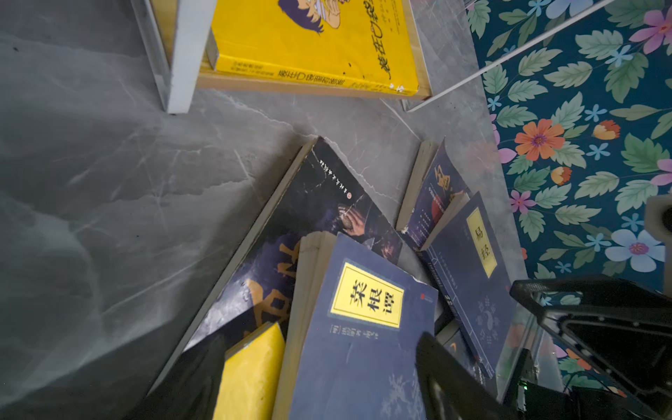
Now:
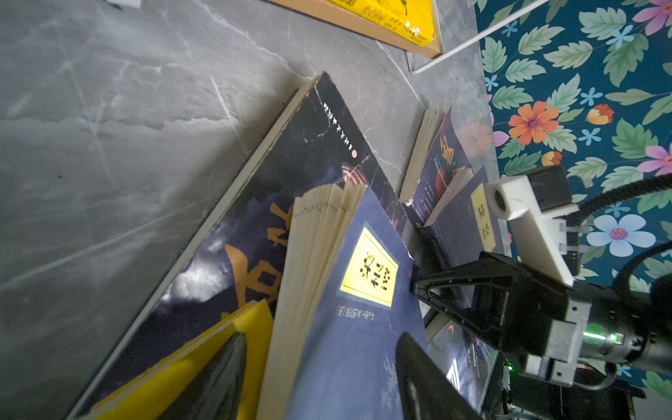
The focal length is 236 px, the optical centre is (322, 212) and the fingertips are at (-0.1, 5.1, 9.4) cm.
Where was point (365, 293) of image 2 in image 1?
[363, 315]
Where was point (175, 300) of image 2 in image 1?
[212, 321]
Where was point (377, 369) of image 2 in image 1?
[383, 380]
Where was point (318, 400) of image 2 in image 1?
[320, 403]
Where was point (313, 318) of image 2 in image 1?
[310, 335]
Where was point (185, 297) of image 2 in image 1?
[219, 319]
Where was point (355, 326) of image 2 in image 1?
[355, 343]
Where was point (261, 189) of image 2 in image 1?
[272, 234]
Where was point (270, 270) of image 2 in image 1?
[280, 296]
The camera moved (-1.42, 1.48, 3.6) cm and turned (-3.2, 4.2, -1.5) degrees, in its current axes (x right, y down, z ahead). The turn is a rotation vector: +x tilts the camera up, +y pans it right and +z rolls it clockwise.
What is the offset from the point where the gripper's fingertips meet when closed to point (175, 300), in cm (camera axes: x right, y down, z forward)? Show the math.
Match in image 1: (212, 321)
Lens distortion: small
With the camera's turn undone = (212, 321) rotated by (3.2, -4.2, 1.5) degrees = (190, 306)
Shift in x = 190 - 175 = 15 px
Pixels from centre = 190 - 322 = -132 px
Depth = (focal length × move right - pixels from centre × move ahead) / shift = (236 × (-1.42) - (-132) × 3.6) / 15 = (-335.12 - (-475.2)) / 15 = 140.08 / 15 = 9.3 cm
Right of the camera ≈ -5.8 cm
Down from the camera ≈ 3.2 cm
From the fingertips = (right, down, depth) - fingertips = (-5.8, 3.2, 9.3) - (-0.1, 5.1, 9.4) = (-5.7, -1.9, -0.1) cm
Between the fingers? no
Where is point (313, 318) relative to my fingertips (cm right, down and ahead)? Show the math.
Match in image 1: (310, 335)
Lens distortion: small
With the camera's turn undone = (310, 335) rotated by (3.2, -4.2, 1.5) degrees = (290, 319)
Shift in x = 290 - 313 = -23 px
Pixels from centre = 290 - 322 = -32 px
Depth = (focal length × move right - pixels from centre × move ahead) / shift = (236 × (-1.42) - (-32) × 3.6) / (-23) = (-335.12 - (-115.2)) / (-23) = -219.92 / (-23) = 9.6 cm
Right of the camera ≈ -0.4 cm
Down from the camera ≈ 4.0 cm
From the fingertips = (right, down, depth) - fingertips = (-0.4, 4.0, 9.6) - (-0.1, 5.1, 9.4) = (-0.3, -1.1, 0.2) cm
Between the fingers? maybe
